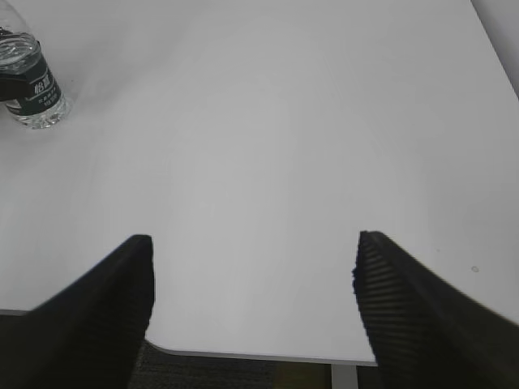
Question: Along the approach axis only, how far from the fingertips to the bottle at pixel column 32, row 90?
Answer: About 12.1 in, forward only.

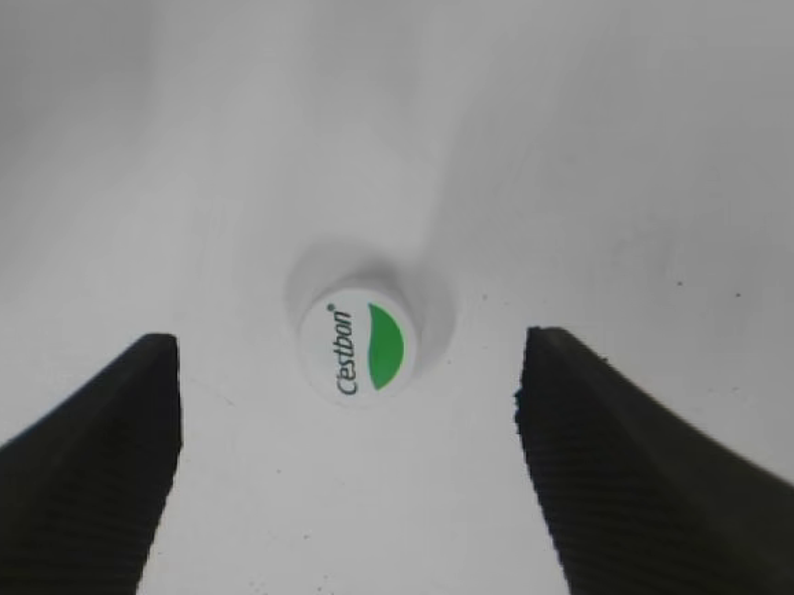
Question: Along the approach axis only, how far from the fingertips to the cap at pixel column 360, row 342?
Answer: About 1.5 in, forward only.

